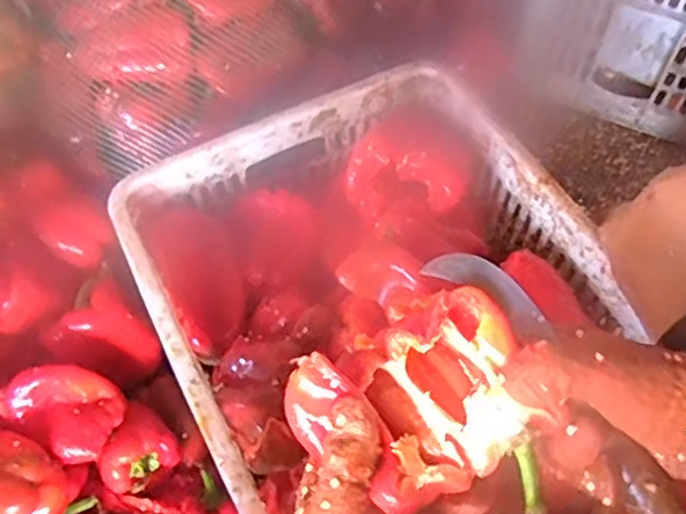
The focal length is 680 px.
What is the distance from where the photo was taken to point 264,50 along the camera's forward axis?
741 mm

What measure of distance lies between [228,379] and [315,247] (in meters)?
0.152

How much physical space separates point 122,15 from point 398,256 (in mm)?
394

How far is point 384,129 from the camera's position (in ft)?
2.252

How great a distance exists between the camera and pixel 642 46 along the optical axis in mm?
875

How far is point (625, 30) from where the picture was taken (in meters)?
0.870

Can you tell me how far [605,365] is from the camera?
323 millimetres

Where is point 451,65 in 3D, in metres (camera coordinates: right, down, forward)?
(0.145, -0.256, 0.936)

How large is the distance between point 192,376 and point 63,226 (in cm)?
25.5

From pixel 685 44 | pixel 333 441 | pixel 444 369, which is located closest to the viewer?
pixel 333 441

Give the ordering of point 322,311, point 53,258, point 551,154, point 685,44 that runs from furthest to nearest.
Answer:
point 551,154
point 685,44
point 53,258
point 322,311

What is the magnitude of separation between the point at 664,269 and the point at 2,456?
1.680 feet

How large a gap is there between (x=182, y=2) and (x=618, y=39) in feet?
1.759

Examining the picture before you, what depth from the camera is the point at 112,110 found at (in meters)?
0.719

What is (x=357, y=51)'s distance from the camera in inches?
31.70

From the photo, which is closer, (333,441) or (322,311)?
(333,441)

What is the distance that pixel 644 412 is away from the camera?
324 millimetres

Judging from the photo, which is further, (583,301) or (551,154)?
(551,154)

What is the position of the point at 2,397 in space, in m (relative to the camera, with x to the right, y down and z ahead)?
(-0.294, 0.122, 0.581)

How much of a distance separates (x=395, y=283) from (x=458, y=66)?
1.593 ft

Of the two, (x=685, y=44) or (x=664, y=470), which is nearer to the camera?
(x=664, y=470)

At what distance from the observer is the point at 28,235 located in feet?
2.066

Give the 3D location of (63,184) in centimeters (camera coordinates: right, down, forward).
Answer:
(-27.5, -7.0, 67.4)
